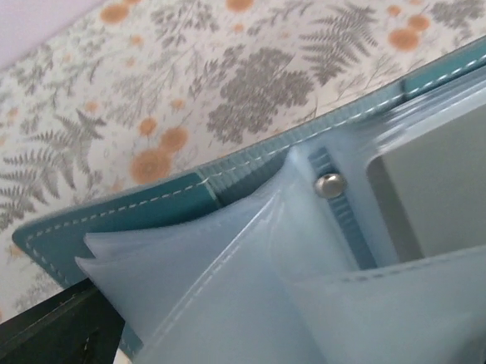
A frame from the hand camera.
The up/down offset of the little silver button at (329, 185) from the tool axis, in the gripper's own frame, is 38 millimetres up.
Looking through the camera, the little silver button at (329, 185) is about 71 millimetres away.
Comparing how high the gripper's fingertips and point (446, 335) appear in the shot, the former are higher.
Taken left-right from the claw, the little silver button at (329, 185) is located 7 millimetres right.
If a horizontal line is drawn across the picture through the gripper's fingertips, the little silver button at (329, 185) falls above it.
